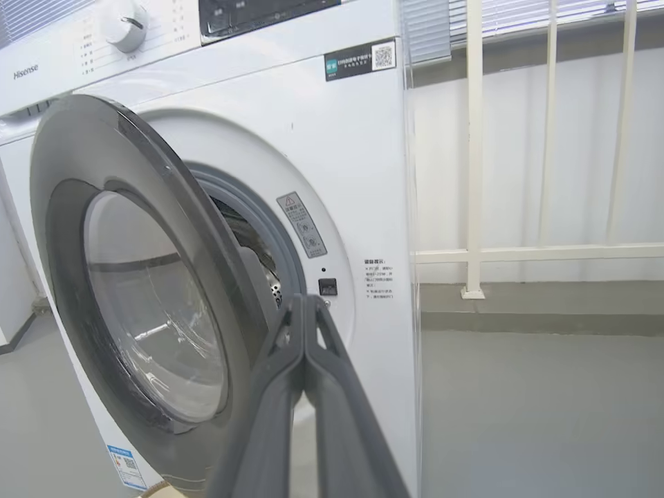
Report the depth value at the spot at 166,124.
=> Somewhere near 401 mm.
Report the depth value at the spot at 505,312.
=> Somewhere near 1076 mm.
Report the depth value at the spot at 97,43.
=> Somewhere near 392 mm.
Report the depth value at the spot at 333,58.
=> Somewhere near 333 mm.
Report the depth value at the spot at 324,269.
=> Somewhere near 408 mm.
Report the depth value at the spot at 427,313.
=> Somewhere near 1105 mm.
